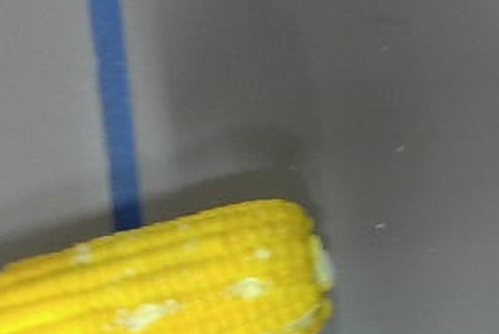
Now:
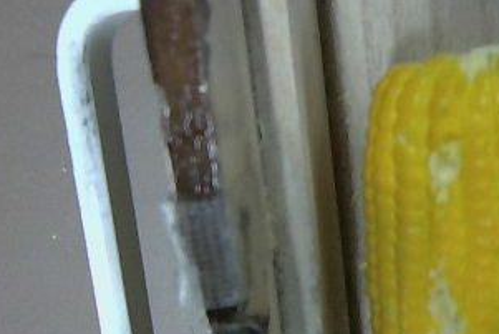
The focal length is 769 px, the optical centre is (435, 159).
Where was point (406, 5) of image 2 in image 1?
out of view
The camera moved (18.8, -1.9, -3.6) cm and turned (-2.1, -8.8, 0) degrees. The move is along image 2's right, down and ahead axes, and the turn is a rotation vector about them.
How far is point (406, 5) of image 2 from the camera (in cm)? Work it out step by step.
In image 1: out of view, so can't triangulate
Depth ≈ 20.2 cm
